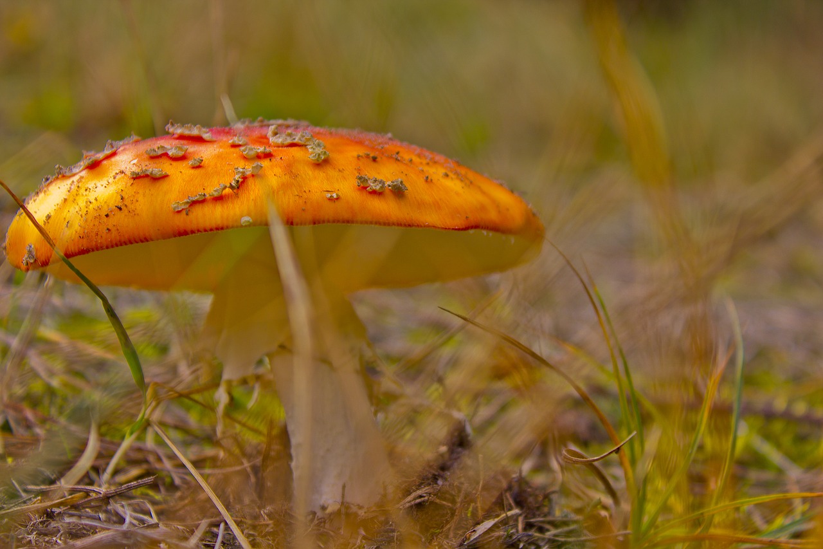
**Quick one: depth of the dry grass blade near 567,379? Roughly is fine.**
About 6 in

**What's the range from the camera to the orange mushroom cap? Roughly is fine.**
About 6 in

**depth from camera for the green grass blade near 690,452
Roughly is fine.**
About 6 in

**Estimate the camera's range to the spot at pixel 292,207. Roughly is fine.**
About 6 in

**How far is the mushroom stem near 328,369 from me, looking through this camera? Roughly is fine.**
About 8 in

**Please report the distance between the lens and the spot at pixel 53,401. Roughly is fine.**
About 9 in

